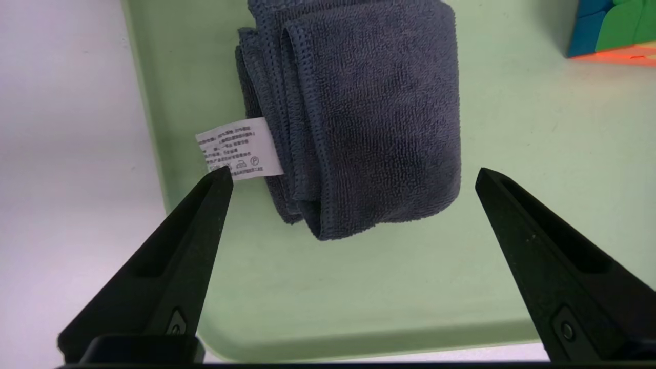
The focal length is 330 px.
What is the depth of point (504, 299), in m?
0.198
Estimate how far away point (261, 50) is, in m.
0.127
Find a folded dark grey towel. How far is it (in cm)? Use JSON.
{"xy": [374, 118], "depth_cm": 13.1}
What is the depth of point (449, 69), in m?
0.133
